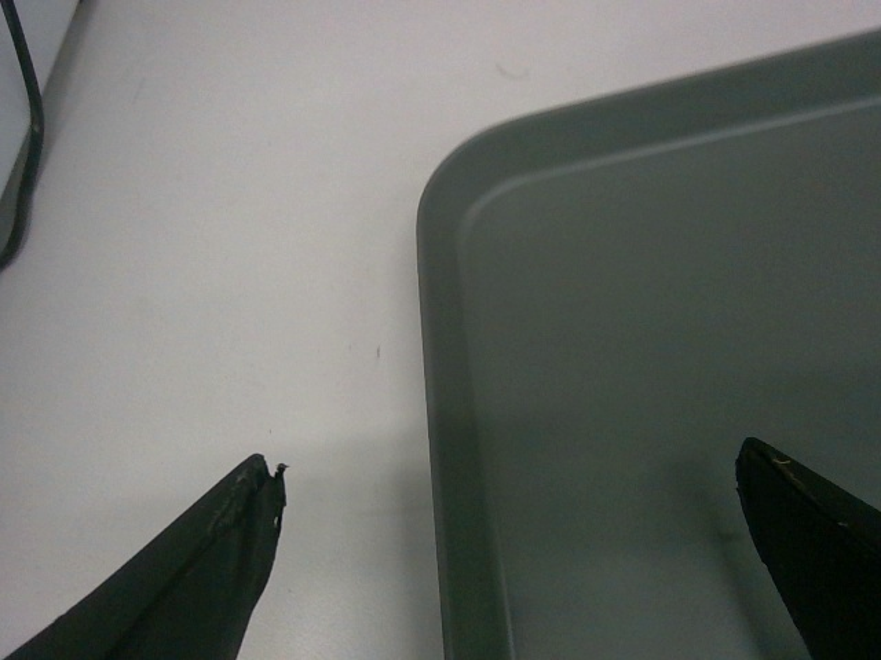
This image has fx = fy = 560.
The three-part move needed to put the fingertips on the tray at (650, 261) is 46 mm right, 13 mm up and 63 mm forward.
